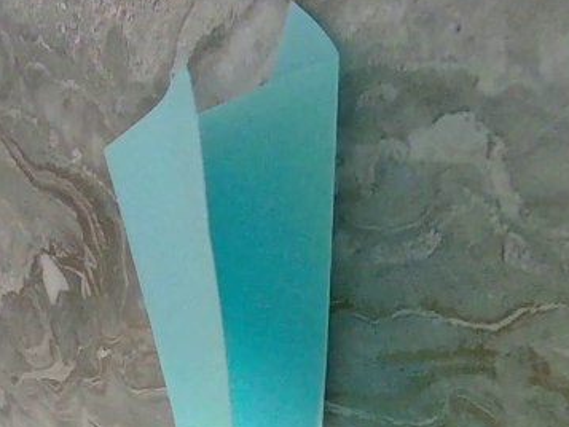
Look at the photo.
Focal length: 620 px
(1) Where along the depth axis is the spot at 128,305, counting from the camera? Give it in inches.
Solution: 6.9 inches.
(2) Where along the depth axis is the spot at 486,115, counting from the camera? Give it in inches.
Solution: 3.4 inches.
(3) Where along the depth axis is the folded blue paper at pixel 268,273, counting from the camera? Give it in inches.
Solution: 4.8 inches.
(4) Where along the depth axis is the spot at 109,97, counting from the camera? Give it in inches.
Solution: 6.2 inches.
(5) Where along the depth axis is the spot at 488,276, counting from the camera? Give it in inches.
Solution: 3.6 inches.
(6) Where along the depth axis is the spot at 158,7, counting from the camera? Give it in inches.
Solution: 5.3 inches.
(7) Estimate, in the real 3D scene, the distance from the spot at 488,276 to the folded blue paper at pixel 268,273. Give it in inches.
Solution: 1.8 inches.
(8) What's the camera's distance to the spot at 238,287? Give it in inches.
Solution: 5.1 inches.
